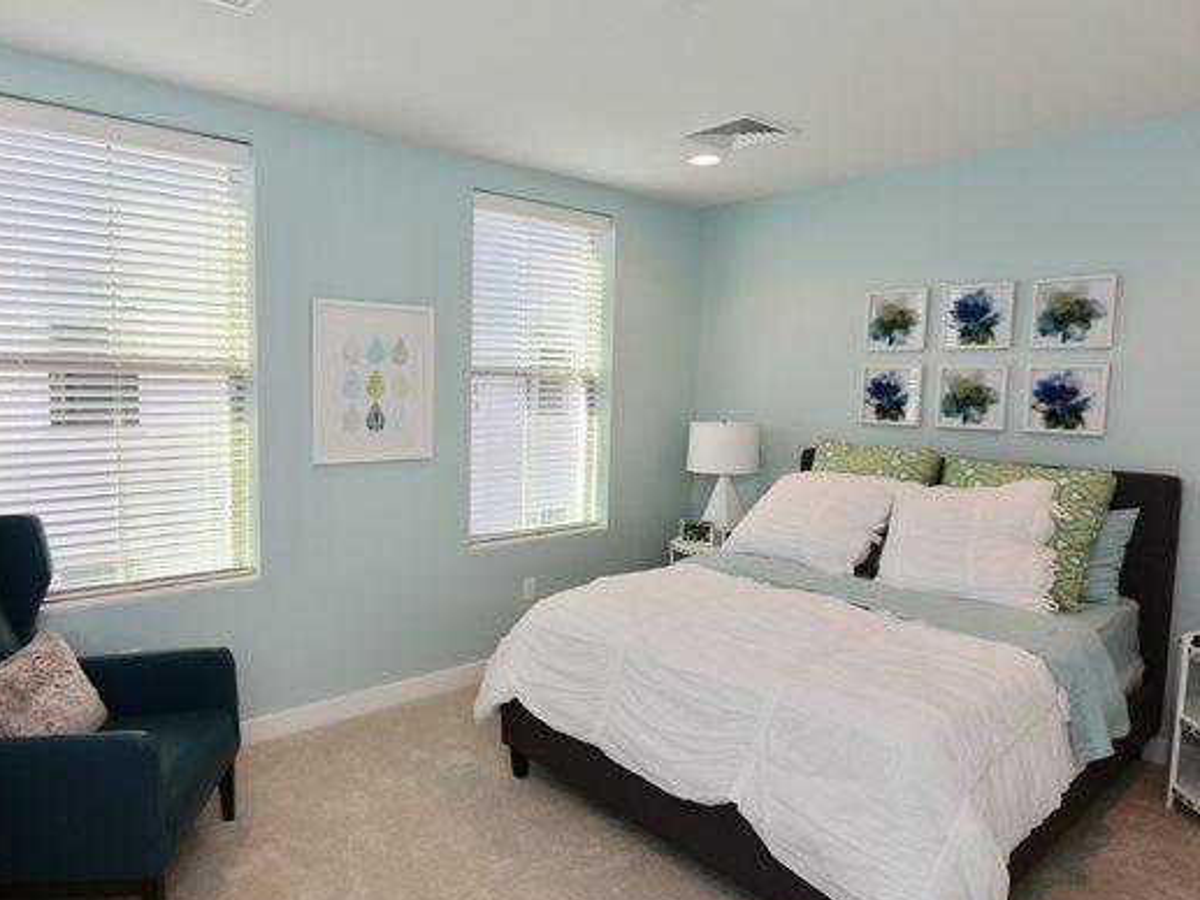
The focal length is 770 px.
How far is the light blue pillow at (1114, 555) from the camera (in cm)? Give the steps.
Opposite edges: (1120, 509), (1098, 603)
Real span ≈ 37.0 cm
Span in pixels = √((1120 - 1098)² + (603 - 509)²) = 97 px
Distance = focal length · real span / span in pixels = 770 · 37.0 / 97 = 293.7 cm
